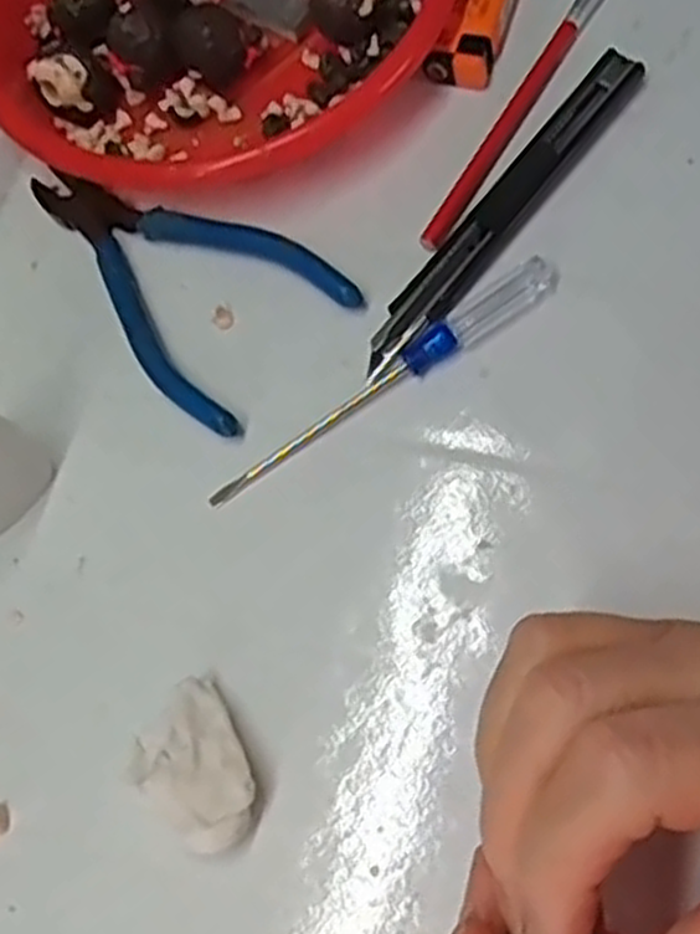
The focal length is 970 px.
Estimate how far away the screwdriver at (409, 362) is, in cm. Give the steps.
Edges: (208, 502), (554, 265)
Real size across the view: about 12.9 cm
Apparent size = sqrt((554 - 208)^2 + (502 - 265)^2) = 419 px
Distance from the camera = focal length * real size / apparent size = 970 * 12.9 / 419 = 29.9 cm
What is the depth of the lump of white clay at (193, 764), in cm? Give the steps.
Edges: (176, 686), (240, 843)
Real size across the view: about 4.6 cm
Apparent size = sqrt((240 - 176)^2 + (843 - 686)^2) = 170 px
Distance from the camera = focal length * real size / apparent size = 970 * 4.6 / 170 = 26.2 cm
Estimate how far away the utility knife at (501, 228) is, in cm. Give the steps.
Edges: (633, 60), (367, 375)
Real size across the view: about 13.4 cm
Apparent size = sqrt((633 - 367)^2 + (375 - 60)^2) = 412 px
Distance from the camera = focal length * real size / apparent size = 970 * 13.4 / 412 = 31.5 cm
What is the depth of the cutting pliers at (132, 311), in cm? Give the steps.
Edges: (32, 179), (364, 305)
Real size across the view: about 11.8 cm
Apparent size = sqrt((364 - 32)^2 + (305 - 179)^2) = 355 px
Distance from the camera = focal length * real size / apparent size = 970 * 11.8 / 355 = 32.2 cm
